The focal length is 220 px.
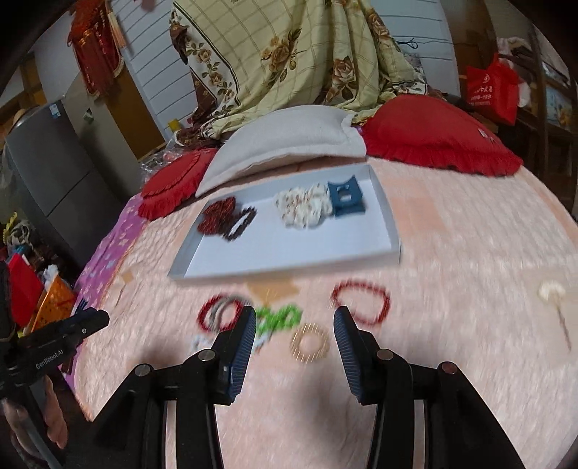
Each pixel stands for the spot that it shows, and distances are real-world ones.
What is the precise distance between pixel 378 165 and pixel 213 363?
43.0cm

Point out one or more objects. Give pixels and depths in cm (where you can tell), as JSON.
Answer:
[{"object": "cream flower hairpin", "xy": [552, 292]}, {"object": "white tray", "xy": [289, 256], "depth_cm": 30.4}, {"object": "floral quilt", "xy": [289, 65], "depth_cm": 67.0}, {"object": "red bag", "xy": [491, 90]}, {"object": "gold ring", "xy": [310, 342]}]

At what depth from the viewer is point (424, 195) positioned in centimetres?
30.2

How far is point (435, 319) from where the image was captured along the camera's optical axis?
18.4cm

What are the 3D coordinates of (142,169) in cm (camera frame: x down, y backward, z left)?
(-41.3, -82.0, 70.2)

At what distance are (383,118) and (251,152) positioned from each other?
32.7cm

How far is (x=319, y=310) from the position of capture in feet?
0.779

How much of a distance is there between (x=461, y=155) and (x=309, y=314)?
0.408m

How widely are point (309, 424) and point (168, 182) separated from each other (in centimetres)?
64.8

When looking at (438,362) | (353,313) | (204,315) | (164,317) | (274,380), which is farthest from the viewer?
(164,317)

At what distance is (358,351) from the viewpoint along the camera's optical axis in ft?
0.261

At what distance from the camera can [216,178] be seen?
50.4cm

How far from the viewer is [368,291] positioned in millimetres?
232

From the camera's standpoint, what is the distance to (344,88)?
2.390 ft

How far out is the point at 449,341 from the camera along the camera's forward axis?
163mm

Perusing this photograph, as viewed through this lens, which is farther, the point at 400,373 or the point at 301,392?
the point at 301,392

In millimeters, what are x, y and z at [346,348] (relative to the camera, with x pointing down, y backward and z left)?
(40, -89, -24)
